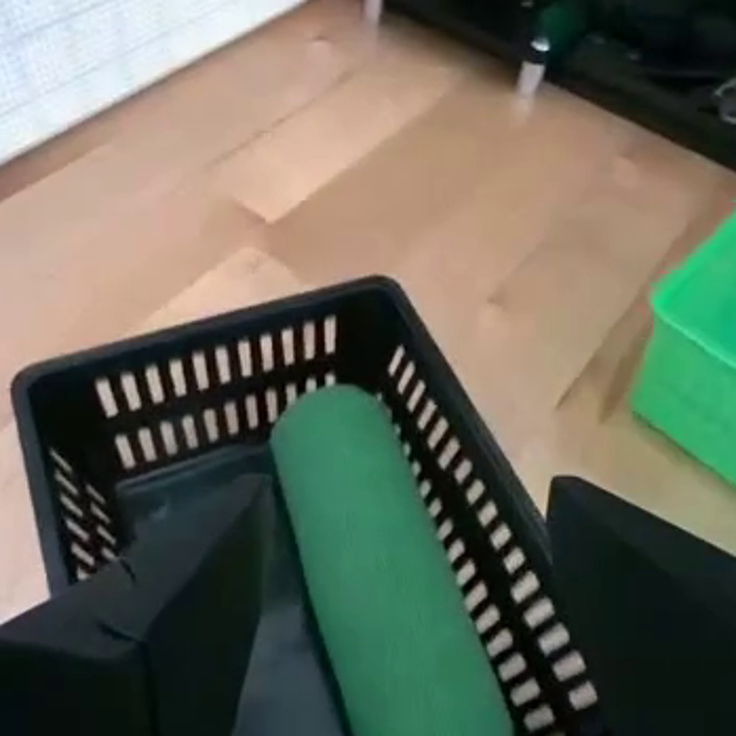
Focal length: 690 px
How far should the end effector advance along its axis to be level with the green roll located at [376, 574]? In inches, please. -> 2.3
The green roll located at [376, 574]: lateral and vertical shift needed to align the TCP? In inches, please. Use signs: + is right and up. -> [+0.0, -2.2]
How deep is the tray located at [112, 412] relative to the fingertips, in the gripper's pointing direction? In inches, please. -> 3.6
In which direction and by how much should the end effector translate sideways to align with the tray located at [112, 412]? In inches, please. Positive means right. -> -3.0
